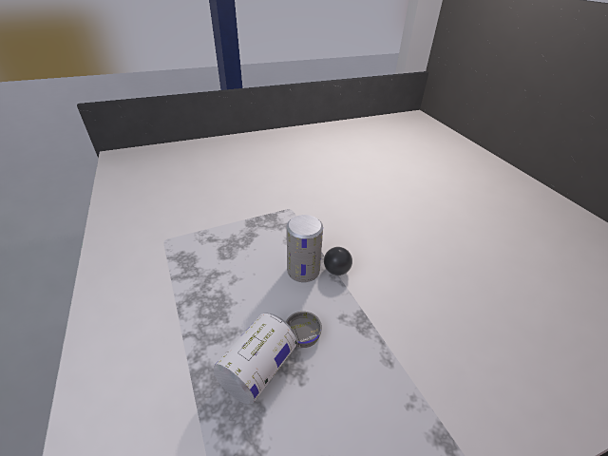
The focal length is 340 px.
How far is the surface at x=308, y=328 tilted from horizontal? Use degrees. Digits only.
0
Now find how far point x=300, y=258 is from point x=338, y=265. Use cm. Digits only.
7.8
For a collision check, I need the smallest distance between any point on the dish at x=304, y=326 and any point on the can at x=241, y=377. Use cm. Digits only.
0.5
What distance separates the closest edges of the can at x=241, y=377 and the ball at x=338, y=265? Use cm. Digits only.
16.6
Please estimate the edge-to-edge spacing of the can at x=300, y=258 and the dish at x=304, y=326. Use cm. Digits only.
7.7
